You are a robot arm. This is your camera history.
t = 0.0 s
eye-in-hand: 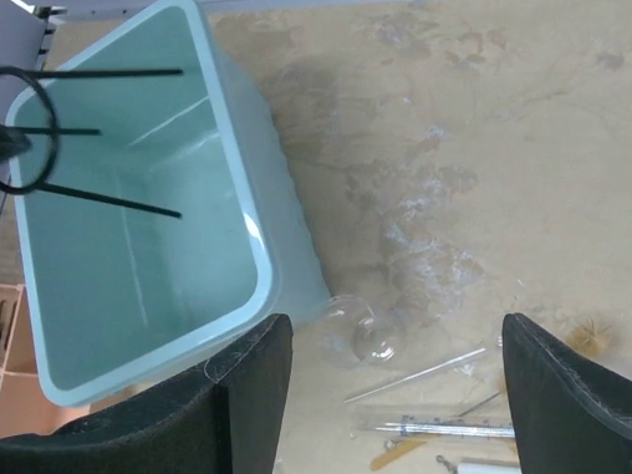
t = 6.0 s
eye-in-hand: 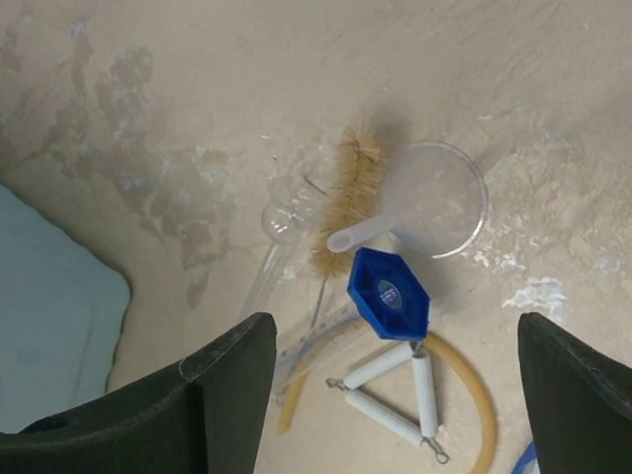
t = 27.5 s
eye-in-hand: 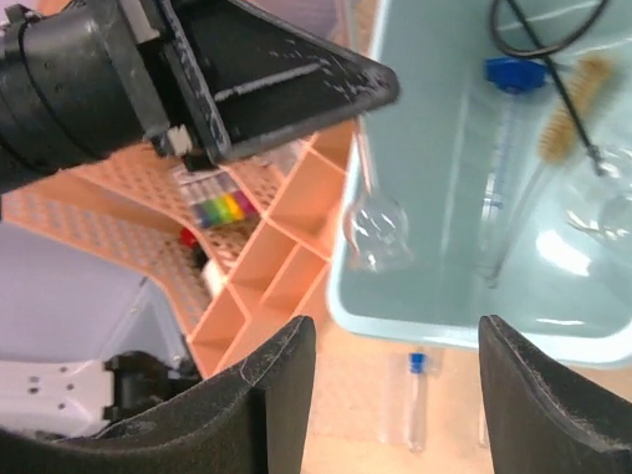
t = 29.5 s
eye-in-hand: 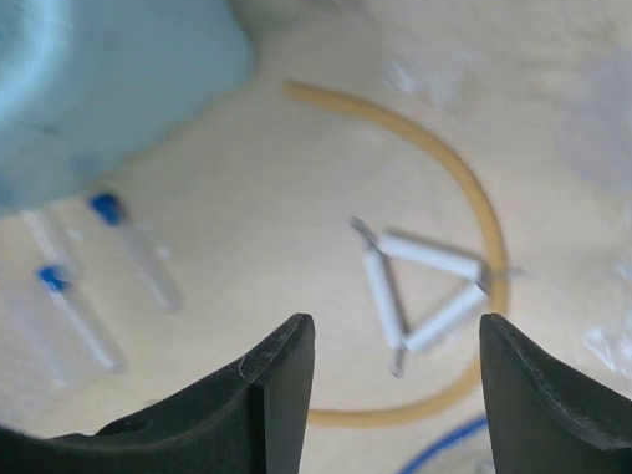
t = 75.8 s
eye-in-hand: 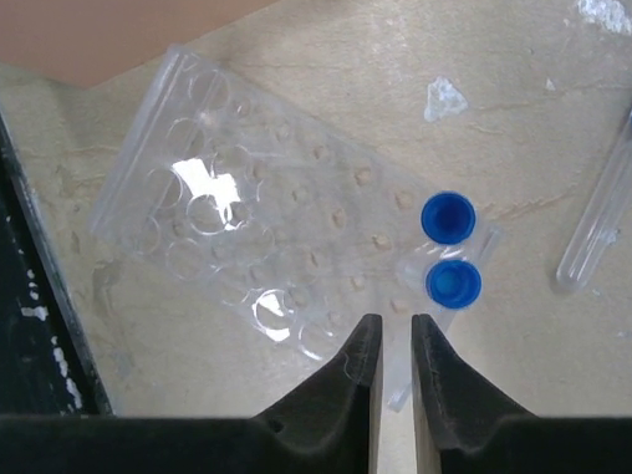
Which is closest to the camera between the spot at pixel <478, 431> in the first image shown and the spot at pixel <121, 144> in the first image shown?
the spot at pixel <478, 431> in the first image shown

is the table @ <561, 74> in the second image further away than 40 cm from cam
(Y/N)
N

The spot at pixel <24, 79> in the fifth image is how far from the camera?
25.4 cm

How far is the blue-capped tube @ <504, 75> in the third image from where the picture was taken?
42.8 cm

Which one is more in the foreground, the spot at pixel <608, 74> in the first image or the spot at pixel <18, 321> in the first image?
the spot at pixel <608, 74> in the first image

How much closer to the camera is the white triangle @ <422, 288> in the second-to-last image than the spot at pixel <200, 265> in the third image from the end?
43.8 cm

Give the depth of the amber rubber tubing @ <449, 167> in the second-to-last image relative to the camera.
27.0 cm

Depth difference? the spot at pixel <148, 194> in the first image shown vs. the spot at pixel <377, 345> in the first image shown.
16.0 cm

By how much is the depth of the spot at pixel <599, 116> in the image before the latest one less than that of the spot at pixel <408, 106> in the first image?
27.6 cm

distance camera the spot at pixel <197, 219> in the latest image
23.8 cm

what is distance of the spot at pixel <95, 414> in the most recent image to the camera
25.4 cm

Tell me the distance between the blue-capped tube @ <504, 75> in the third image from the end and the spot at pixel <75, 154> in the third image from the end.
32.7 cm

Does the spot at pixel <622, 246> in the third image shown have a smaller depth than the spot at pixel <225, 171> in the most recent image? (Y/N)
N

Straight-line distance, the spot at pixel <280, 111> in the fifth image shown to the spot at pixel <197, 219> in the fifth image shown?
5.7 cm

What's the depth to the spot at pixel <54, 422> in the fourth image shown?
42.7 cm

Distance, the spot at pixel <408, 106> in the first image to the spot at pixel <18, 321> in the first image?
42.0 cm

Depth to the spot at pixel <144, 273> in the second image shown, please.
41.4 cm

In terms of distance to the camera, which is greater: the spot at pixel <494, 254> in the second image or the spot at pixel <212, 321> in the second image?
the spot at pixel <212, 321> in the second image

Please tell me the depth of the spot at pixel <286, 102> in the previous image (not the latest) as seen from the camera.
30.4 cm

